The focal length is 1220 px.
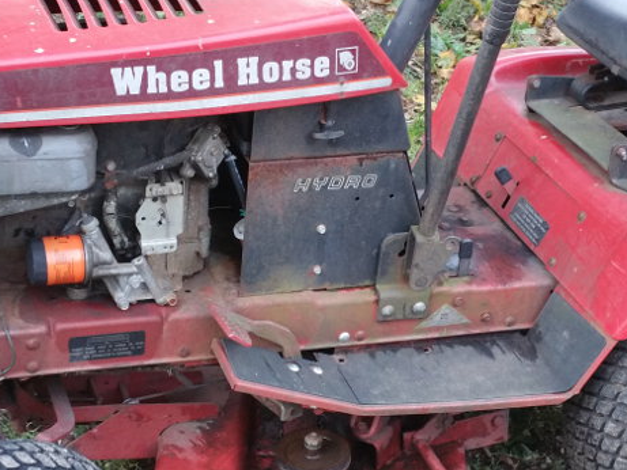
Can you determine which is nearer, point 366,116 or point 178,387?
point 366,116

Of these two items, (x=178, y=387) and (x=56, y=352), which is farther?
(x=178, y=387)

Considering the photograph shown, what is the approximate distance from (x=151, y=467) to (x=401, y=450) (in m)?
0.63

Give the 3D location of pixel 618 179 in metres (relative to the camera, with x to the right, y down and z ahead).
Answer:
(0.70, -0.13, 2.78)

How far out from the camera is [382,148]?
2.55 meters

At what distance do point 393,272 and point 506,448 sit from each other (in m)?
0.79

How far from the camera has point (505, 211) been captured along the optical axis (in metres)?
3.01

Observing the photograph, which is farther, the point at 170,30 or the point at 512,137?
the point at 512,137

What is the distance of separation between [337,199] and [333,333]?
316 mm

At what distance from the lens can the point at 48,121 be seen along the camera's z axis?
2223mm

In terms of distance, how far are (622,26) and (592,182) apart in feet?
1.28

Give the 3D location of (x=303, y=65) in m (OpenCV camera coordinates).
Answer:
(-0.02, -0.33, 2.37)

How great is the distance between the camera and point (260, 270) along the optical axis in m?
2.59

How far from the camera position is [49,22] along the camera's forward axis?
232cm

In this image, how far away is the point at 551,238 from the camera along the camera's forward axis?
2848 mm

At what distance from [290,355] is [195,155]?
0.50 m

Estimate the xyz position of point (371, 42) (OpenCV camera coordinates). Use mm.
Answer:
(115, -379, 2399)

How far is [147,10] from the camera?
2396mm

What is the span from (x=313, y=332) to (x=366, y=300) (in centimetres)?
13

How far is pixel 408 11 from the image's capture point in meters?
2.60

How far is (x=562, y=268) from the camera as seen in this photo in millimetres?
2805
